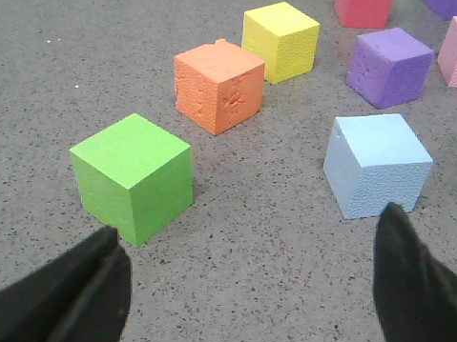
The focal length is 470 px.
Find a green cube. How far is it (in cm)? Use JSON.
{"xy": [134, 166], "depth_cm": 32.1}
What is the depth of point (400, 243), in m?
0.102
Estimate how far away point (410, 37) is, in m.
0.506
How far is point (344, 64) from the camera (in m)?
0.573
